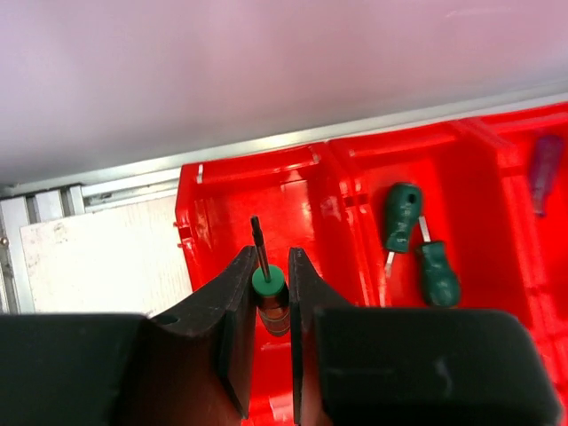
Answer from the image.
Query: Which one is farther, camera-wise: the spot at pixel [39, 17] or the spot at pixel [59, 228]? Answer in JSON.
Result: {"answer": "spot at pixel [59, 228]"}
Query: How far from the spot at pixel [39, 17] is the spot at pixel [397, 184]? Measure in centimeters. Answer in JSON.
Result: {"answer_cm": 26.1}
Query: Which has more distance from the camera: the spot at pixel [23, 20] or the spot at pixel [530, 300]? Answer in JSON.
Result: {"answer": "spot at pixel [530, 300]"}
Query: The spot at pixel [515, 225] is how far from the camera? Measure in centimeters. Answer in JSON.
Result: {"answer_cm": 24.6}
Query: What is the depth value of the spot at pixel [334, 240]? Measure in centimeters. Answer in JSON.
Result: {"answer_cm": 27.0}
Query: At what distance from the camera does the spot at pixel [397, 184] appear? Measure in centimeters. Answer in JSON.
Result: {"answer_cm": 30.2}
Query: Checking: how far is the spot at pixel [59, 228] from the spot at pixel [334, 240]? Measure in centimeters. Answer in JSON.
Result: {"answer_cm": 23.7}
